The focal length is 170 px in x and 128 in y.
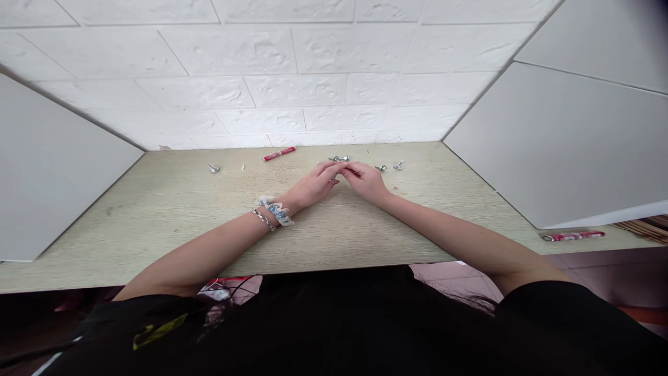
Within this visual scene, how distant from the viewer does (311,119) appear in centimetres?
41.0

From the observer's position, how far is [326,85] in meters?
0.34

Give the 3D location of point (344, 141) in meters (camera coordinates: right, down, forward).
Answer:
(0.050, -0.186, 0.486)

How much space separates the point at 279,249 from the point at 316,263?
6.7 centimetres

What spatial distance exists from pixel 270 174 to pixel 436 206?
0.38m

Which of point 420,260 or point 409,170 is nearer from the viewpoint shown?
point 420,260

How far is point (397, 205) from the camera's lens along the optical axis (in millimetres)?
283

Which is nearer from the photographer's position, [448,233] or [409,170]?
[448,233]

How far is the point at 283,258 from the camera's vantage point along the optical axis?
266 mm

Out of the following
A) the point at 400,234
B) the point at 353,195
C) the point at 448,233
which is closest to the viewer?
the point at 448,233

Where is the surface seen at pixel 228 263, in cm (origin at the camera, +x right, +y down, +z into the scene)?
(-14.6, 14.4, 24.4)

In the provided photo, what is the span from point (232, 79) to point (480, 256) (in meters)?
0.56

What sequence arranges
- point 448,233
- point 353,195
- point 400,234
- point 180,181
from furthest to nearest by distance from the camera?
point 180,181 → point 353,195 → point 400,234 → point 448,233

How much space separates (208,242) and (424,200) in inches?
15.59

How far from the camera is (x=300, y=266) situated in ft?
0.84

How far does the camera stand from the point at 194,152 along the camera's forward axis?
1.559 ft

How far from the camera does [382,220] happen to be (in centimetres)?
31.2

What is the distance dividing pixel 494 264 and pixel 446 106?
442 mm

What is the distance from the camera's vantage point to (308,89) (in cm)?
34.2

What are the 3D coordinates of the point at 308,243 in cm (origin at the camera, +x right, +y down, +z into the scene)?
(-3.4, 12.2, 28.3)

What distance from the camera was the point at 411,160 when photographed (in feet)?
1.45

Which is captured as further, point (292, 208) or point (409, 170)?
point (409, 170)

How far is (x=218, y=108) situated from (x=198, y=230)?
343 millimetres
